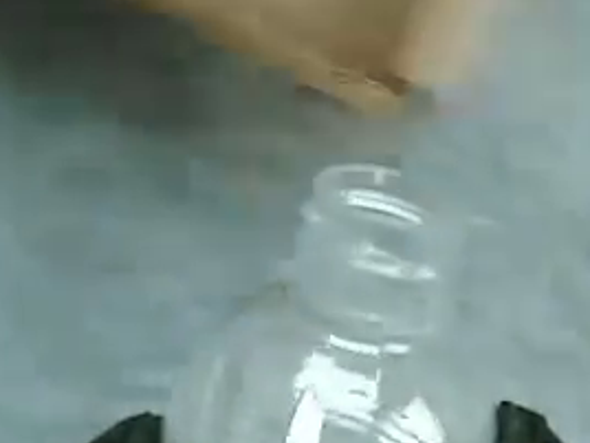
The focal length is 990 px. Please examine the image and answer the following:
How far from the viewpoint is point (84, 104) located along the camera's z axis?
0.715 feet

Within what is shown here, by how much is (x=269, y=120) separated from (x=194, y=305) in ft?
0.144

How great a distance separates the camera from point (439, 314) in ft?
0.691

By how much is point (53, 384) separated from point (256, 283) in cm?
4.8

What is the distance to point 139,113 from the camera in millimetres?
219

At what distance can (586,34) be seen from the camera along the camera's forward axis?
224 millimetres

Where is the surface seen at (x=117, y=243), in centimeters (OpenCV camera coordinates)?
(-3.8, 0.5, 21.7)

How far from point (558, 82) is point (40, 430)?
0.451ft

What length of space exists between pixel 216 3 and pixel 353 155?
0.044 metres

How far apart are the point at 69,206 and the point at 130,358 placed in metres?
0.035

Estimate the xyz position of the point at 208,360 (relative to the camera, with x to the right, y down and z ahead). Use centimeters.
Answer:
(-1.8, 3.0, 21.1)

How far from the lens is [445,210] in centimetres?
22.1

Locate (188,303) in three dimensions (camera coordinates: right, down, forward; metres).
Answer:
(-0.023, 0.018, 0.218)

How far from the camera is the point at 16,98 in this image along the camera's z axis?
217 mm

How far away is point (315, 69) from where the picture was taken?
21.8 centimetres

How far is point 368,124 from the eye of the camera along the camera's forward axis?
0.724 feet

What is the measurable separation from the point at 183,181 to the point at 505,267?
0.243ft

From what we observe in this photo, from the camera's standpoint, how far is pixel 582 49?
22.4cm
